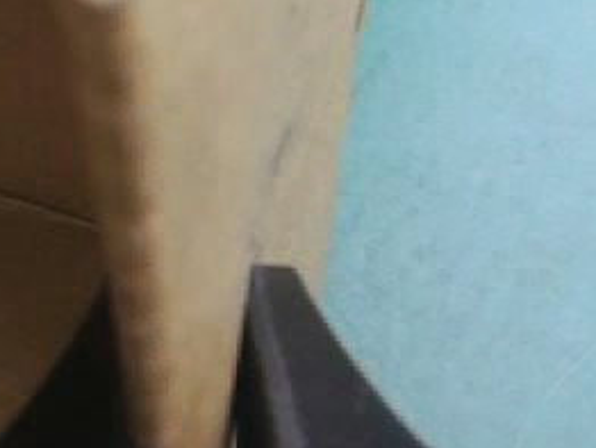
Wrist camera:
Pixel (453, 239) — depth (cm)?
About 28 centimetres.
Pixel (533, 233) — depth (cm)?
About 28 centimetres.
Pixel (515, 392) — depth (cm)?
About 26 centimetres.
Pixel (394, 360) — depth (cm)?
About 27 centimetres.
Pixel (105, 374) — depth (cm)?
About 10 centimetres.
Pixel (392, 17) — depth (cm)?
About 30 centimetres.
